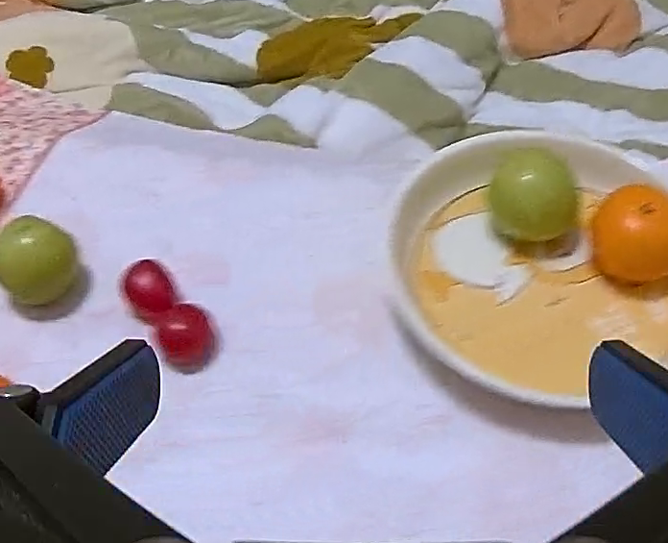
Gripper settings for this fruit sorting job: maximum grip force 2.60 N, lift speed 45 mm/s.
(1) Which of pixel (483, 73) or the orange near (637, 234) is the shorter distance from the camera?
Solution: The orange near (637, 234)
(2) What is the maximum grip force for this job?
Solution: 2.60 N
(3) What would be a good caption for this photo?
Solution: A gripper reaches over a pale cloth with round fruit on it and a shallow bowl holding more fruit.
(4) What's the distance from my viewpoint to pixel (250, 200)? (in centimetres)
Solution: 45 cm
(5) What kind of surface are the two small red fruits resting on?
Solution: They are resting on a pale, whitish cloth with faint pink patches.
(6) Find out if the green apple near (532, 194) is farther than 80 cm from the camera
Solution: No
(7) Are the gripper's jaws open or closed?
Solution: The jaws are open, with a wide gap between them.
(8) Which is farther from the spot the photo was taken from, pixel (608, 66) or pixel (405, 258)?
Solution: Pixel (608, 66)
